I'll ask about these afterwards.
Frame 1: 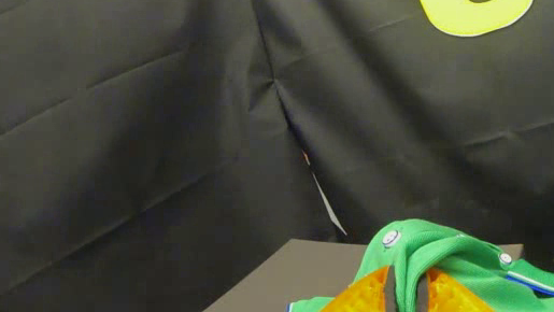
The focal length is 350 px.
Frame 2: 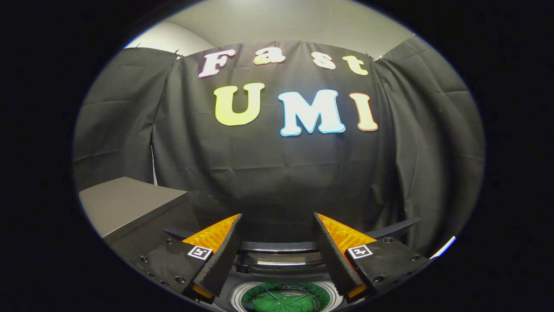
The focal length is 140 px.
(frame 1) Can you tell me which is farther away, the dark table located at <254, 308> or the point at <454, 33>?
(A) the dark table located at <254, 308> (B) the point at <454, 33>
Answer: B
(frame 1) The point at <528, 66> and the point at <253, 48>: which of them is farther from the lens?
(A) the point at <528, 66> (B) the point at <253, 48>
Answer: B
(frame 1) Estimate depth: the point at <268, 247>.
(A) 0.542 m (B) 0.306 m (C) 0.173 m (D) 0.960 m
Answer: D
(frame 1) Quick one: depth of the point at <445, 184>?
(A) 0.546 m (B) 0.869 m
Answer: B
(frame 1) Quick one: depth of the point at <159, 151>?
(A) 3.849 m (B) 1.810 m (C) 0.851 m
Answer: C
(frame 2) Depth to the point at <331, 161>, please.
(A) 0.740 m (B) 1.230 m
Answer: A
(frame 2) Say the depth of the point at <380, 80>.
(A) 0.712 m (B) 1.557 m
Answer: A
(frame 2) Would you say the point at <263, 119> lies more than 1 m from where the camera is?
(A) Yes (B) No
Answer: B
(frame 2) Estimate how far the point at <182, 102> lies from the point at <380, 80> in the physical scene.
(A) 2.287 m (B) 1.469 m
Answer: B
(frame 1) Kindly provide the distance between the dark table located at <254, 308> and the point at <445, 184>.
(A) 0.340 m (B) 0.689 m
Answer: B
